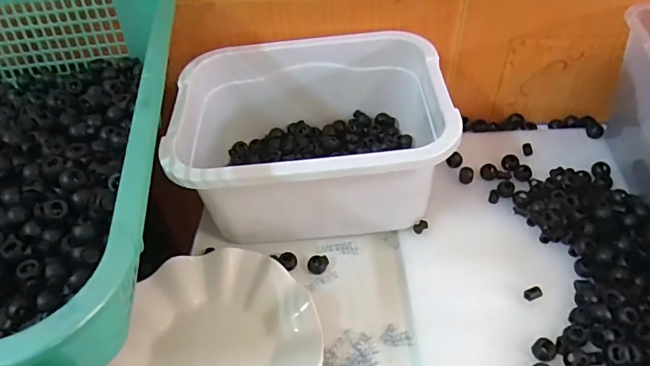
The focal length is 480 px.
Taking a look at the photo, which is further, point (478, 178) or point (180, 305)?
point (478, 178)

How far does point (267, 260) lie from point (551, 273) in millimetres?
255

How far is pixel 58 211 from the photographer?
328mm

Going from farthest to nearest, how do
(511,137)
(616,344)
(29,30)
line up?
(511,137)
(29,30)
(616,344)

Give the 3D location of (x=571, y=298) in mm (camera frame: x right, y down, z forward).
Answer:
(210, 98, 407)

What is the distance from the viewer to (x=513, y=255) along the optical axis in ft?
1.463

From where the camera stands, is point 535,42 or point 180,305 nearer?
point 180,305

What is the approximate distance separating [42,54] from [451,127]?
1.362 feet

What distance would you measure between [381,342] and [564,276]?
174 mm

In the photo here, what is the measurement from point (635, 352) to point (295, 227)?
0.297 meters

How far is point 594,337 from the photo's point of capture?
378 millimetres

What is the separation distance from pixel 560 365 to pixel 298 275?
22.8 cm

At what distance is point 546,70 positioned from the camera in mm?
532

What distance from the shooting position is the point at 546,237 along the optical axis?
0.456 meters

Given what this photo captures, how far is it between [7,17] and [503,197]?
524 millimetres

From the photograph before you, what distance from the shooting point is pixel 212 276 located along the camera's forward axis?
43.9 cm

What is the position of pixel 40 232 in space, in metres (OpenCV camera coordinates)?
(-0.196, 0.034, 0.328)

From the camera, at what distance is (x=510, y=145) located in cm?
54.0

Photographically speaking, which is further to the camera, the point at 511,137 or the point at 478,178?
the point at 511,137

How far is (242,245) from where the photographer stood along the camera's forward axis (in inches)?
18.52

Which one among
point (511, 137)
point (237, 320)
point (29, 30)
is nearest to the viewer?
point (237, 320)

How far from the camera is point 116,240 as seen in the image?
237mm

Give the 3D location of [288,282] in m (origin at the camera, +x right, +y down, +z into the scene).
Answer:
(-0.032, 0.087, 0.421)
